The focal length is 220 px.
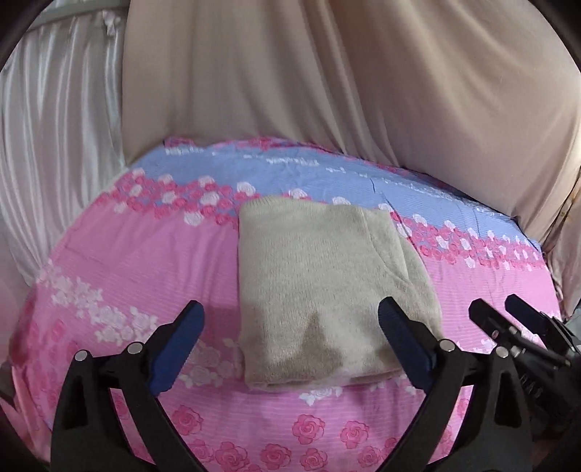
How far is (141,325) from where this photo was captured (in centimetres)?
22.5

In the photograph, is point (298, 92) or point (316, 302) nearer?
point (316, 302)

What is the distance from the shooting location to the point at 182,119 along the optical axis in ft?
1.627

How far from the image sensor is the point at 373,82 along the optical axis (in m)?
0.381

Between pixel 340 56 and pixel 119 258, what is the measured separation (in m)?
0.582

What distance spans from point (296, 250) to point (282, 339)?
0.344 feet

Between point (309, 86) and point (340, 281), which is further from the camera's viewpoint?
point (309, 86)

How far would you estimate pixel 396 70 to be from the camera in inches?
12.86

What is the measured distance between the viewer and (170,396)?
17.5 centimetres

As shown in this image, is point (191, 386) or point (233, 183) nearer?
point (191, 386)

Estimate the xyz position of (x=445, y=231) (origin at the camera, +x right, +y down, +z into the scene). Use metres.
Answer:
(0.350, -0.020, 0.419)

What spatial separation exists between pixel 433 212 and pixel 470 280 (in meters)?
0.191

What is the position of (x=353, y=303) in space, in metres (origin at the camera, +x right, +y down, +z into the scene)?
(0.065, 0.065, 0.216)

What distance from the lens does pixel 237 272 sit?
0.979 ft

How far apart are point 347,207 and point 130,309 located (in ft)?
1.142

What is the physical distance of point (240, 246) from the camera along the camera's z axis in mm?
293

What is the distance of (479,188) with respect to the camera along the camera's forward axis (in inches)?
18.81
